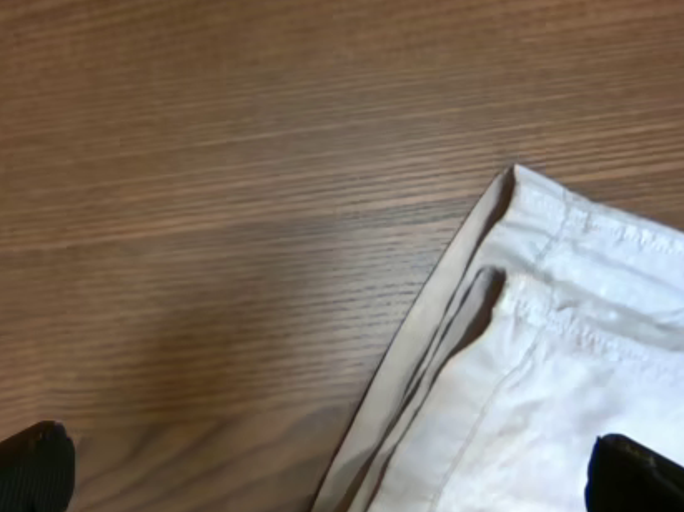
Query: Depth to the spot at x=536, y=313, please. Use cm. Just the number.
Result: 26.5
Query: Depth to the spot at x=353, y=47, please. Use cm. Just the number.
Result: 28.0
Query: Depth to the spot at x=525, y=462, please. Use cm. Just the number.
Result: 25.5
